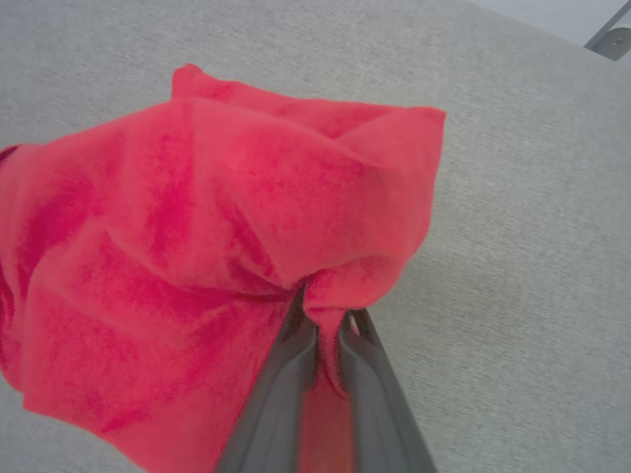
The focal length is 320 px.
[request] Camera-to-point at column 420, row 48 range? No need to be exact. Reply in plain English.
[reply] Approximately 24 centimetres.
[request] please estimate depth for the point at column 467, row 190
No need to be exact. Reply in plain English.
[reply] Roughly 22 centimetres from the viewpoint.
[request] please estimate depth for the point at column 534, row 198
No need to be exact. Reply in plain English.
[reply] It's 22 centimetres away.
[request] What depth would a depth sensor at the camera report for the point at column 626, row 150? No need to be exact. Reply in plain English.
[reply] Roughly 24 centimetres from the viewpoint.
